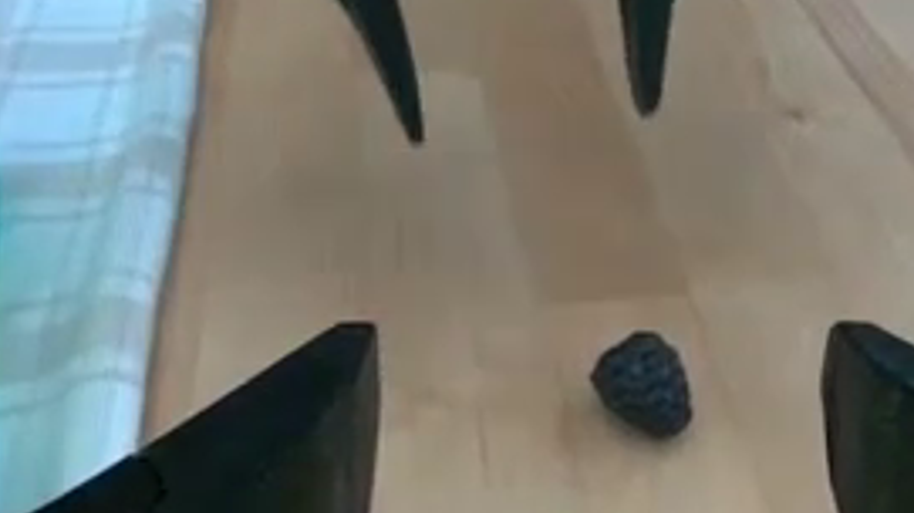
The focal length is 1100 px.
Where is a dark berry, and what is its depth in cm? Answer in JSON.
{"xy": [642, 383], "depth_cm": 27.8}
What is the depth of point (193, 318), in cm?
31.2
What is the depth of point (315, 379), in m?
0.091
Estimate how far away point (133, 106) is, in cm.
38.4
